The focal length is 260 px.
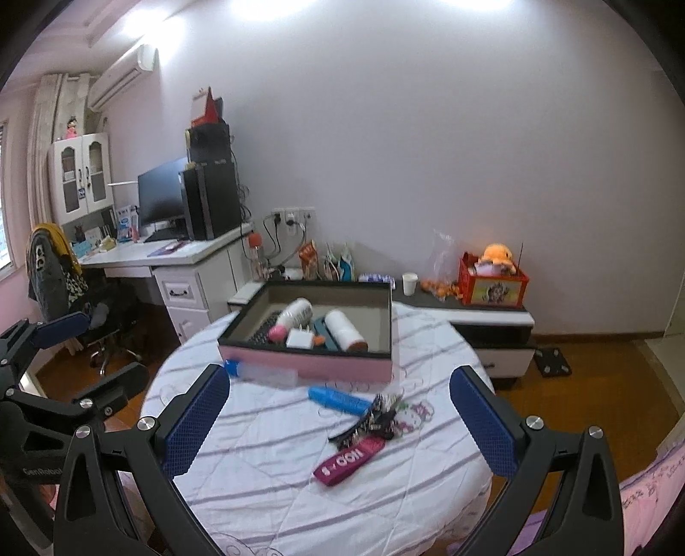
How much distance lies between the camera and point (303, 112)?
1.08m

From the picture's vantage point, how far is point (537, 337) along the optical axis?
4.265 ft

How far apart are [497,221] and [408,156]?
1.777 feet

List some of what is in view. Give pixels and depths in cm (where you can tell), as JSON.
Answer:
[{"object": "pink cap", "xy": [278, 333], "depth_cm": 44.4}, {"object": "blue cap", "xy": [231, 368]}, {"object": "blue cylinder", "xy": [338, 400], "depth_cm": 33.8}, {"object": "white charger", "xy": [300, 338], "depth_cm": 40.9}, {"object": "magenta tag", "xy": [347, 462], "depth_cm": 24.5}, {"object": "box", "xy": [308, 364], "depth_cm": 38.1}]

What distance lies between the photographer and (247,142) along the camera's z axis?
1207mm

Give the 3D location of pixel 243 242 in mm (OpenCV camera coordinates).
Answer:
(-503, -268, 1331)

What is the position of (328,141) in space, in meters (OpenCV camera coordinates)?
(-0.044, -0.738, 1.135)

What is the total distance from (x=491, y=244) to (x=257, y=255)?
1.20m

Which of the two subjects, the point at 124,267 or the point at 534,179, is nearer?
the point at 534,179

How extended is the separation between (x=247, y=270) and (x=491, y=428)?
1434 mm

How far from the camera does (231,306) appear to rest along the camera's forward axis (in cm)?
123.2

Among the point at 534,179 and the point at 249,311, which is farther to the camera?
the point at 534,179

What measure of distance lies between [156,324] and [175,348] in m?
0.48

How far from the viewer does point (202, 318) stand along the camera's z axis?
1.10m

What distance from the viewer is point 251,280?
1.41m

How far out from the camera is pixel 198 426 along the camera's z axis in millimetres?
76

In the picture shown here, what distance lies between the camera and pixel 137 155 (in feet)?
4.36

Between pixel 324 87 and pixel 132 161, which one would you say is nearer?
pixel 324 87
